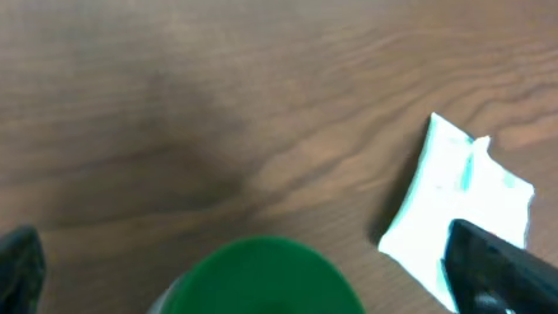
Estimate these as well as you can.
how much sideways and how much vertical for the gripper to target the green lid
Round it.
1 centimetre right and 3 centimetres down, then it's aligned.

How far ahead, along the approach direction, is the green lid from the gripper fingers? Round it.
2 centimetres.

